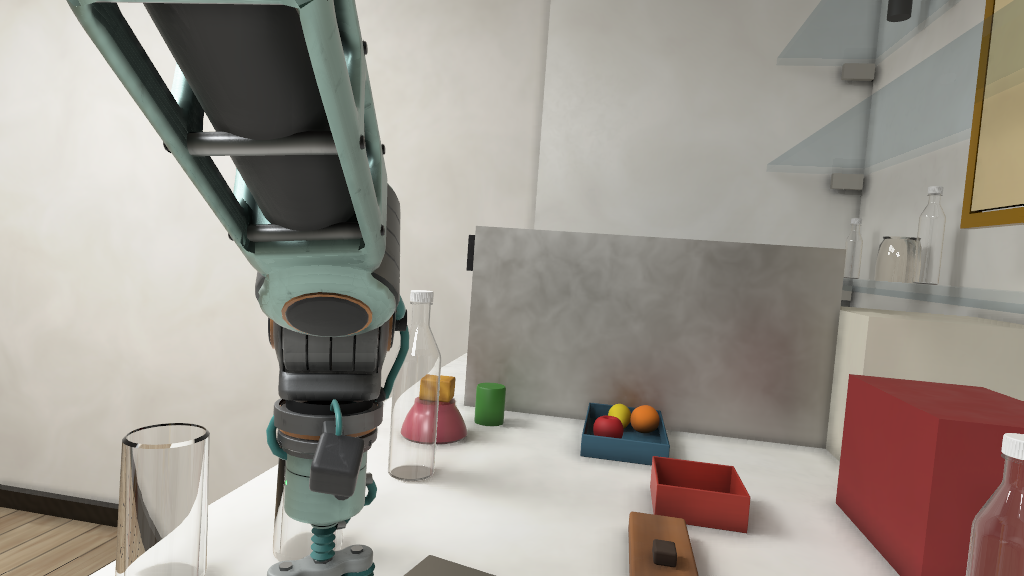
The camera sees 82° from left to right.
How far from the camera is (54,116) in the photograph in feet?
8.321

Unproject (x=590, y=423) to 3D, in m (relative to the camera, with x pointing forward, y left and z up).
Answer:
(1.226, -0.162, -0.279)

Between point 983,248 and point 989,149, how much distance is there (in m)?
0.327

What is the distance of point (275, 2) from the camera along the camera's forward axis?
153mm

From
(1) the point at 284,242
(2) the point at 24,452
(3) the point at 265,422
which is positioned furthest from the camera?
(2) the point at 24,452

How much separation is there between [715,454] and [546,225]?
3.895 feet

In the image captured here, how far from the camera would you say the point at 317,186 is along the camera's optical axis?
24.2 cm

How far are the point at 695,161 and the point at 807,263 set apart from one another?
93.4 cm

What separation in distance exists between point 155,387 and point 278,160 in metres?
2.728

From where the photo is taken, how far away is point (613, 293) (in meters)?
1.255

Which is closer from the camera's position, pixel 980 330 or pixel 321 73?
pixel 321 73

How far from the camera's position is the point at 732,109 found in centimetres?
200.5

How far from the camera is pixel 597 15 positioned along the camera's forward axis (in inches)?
81.55

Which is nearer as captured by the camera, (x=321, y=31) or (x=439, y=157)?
(x=321, y=31)

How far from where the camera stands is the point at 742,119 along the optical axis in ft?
6.564

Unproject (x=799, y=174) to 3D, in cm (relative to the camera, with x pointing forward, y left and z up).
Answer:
(197.6, -95.4, 37.7)

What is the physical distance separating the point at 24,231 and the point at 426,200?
183.0 centimetres

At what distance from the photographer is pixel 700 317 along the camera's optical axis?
1225 millimetres

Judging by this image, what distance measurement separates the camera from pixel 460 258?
7.351ft

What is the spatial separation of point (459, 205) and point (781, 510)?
1615 mm

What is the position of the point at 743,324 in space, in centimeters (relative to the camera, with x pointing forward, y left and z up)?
(121.0, -47.1, -7.4)

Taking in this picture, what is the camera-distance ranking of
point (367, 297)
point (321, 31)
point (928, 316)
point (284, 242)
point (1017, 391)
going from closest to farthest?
point (321, 31), point (284, 242), point (367, 297), point (1017, 391), point (928, 316)
